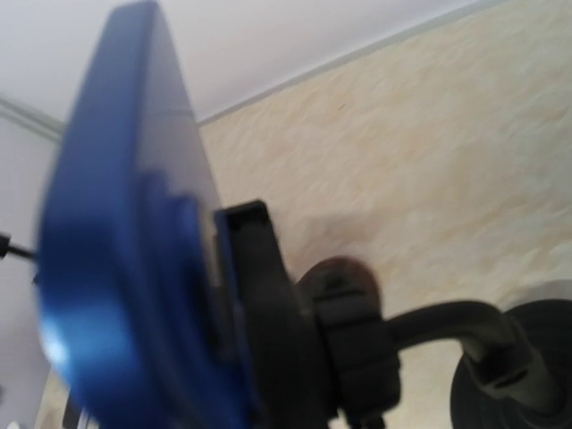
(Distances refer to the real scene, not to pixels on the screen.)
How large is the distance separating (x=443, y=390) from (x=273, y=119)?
37.7cm

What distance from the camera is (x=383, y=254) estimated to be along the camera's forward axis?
1.159 ft

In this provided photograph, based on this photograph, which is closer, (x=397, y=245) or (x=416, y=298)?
(x=416, y=298)

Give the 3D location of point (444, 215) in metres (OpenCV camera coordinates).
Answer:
(0.121, 0.001, 0.327)

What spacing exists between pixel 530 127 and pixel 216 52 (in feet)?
1.335

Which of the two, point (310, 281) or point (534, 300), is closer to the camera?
point (534, 300)

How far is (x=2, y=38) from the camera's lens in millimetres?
621

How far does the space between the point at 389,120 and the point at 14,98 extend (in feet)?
2.443

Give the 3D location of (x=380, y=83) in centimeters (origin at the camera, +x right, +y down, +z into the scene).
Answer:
(9.7, -13.0, 43.6)

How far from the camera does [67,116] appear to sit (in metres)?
0.829

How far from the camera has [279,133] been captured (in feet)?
1.729

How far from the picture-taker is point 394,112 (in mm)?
407

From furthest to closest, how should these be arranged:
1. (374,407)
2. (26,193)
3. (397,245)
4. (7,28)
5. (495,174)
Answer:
1. (26,193)
2. (7,28)
3. (397,245)
4. (495,174)
5. (374,407)

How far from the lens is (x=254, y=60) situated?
0.573 meters

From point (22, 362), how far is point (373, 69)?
0.801 meters

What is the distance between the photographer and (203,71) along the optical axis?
0.616m

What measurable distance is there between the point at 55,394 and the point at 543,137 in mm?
802

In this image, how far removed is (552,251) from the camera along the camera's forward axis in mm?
259

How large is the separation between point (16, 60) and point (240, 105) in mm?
392

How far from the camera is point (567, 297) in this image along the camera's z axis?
24.1cm

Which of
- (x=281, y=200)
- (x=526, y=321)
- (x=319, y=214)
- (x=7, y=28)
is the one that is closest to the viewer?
(x=526, y=321)

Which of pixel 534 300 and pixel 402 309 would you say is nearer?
pixel 534 300

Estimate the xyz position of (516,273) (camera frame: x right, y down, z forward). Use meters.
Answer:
(0.150, 0.037, 0.271)
